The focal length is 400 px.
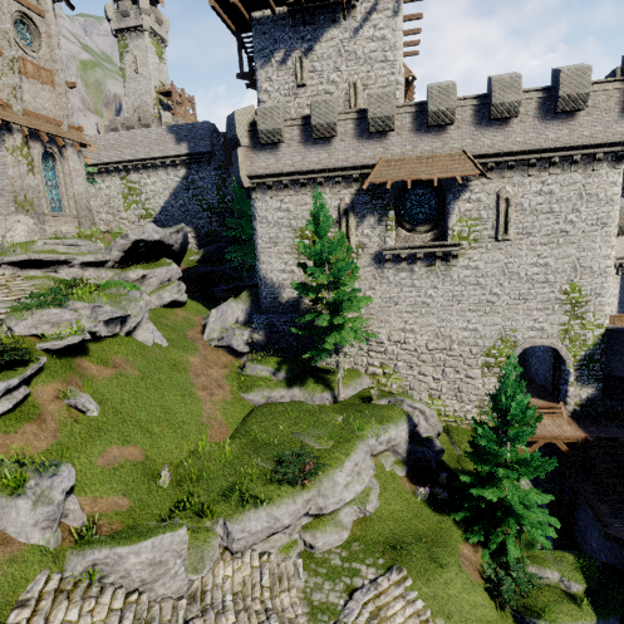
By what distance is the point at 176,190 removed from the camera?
38978 millimetres

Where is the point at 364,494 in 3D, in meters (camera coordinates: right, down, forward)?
(2.23, 7.68, 16.58)

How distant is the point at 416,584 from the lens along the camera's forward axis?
13589 millimetres

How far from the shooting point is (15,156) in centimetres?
2378

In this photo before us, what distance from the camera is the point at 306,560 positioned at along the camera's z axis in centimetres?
1463

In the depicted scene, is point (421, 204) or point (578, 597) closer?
point (578, 597)

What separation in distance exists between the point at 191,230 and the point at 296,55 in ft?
60.7

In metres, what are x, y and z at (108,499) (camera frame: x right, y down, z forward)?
(-6.60, 6.10, 12.95)

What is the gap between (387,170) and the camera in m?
21.5

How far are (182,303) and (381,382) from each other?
15.2 metres

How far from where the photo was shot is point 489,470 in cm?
1593

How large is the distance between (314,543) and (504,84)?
22.2 metres

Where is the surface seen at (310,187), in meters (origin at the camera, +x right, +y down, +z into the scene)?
(-0.05, -7.08, 23.30)

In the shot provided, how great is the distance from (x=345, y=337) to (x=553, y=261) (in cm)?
1203

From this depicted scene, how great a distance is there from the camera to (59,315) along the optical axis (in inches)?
647

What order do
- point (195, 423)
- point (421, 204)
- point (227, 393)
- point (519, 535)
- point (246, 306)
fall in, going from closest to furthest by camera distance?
1. point (519, 535)
2. point (195, 423)
3. point (227, 393)
4. point (421, 204)
5. point (246, 306)

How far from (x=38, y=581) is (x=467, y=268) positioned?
21854mm

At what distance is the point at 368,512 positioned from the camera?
16.2 metres

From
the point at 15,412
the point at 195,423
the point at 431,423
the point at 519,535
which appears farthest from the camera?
the point at 431,423

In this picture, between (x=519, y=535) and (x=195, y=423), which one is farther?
(x=195, y=423)

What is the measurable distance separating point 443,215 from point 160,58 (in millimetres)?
60227

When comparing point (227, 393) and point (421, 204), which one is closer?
point (227, 393)

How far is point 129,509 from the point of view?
13.0 m
